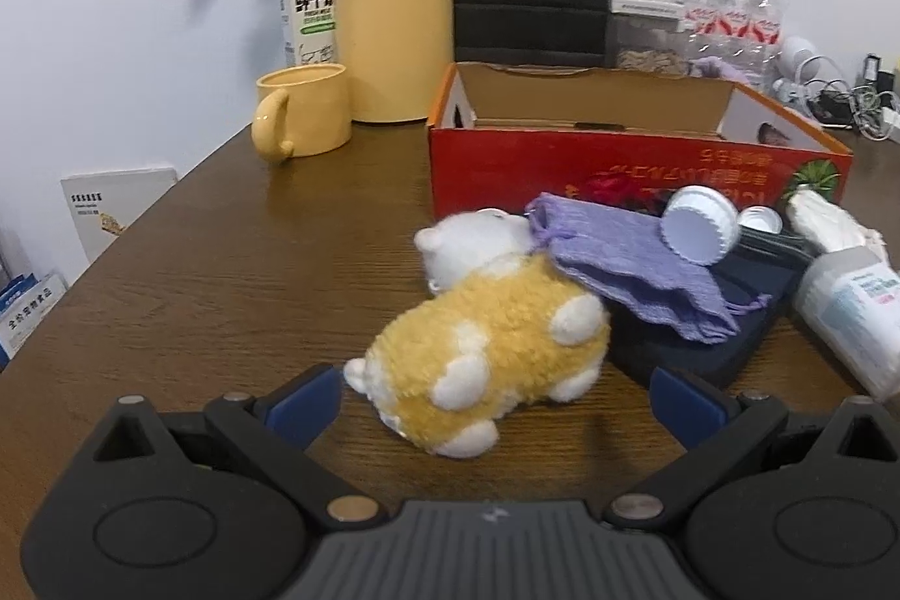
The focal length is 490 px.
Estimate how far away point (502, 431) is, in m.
0.194
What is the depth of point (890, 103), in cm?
66.1
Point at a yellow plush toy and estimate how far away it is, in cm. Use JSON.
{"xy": [494, 353], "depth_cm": 17.4}
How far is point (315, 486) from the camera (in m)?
0.064
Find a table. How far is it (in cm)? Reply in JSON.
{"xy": [227, 282], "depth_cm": 28.0}
